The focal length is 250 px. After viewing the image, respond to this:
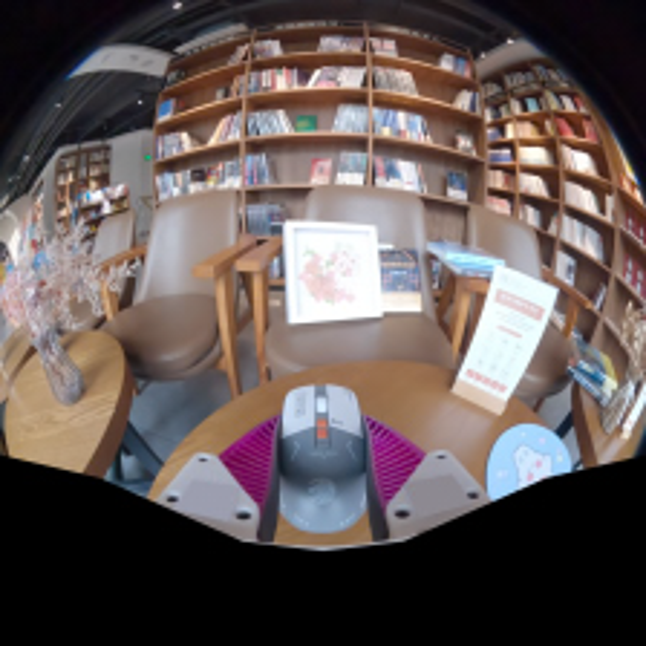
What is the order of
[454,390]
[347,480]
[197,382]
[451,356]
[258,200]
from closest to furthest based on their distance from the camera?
[347,480] → [454,390] → [451,356] → [197,382] → [258,200]

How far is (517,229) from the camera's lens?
2.598ft

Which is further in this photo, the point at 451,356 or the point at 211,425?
the point at 451,356

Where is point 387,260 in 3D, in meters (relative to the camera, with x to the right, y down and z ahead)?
(0.214, -0.201, 0.800)

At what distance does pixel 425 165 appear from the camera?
1563mm

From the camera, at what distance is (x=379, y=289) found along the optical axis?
2.470ft

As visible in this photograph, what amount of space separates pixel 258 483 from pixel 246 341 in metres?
1.407

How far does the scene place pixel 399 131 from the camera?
1248 mm

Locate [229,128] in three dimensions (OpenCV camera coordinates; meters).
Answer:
(-0.668, -1.379, 1.294)

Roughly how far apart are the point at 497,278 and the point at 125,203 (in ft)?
19.177

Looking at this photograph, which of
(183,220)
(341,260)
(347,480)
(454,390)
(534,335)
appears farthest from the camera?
(183,220)

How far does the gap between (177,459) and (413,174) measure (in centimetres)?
183.5

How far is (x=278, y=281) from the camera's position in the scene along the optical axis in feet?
6.142

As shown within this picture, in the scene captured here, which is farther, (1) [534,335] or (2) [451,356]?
(2) [451,356]

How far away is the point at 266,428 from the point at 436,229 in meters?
2.130

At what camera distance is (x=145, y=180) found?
4.055m

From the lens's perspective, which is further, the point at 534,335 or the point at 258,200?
the point at 258,200

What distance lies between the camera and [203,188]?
5.304ft

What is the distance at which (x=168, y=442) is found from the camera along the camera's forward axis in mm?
765

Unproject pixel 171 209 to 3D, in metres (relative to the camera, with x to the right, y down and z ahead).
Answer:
(-0.645, -0.480, 0.851)

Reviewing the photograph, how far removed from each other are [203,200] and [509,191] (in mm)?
3187

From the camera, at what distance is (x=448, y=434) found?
294 millimetres

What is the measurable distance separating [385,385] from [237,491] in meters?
0.338
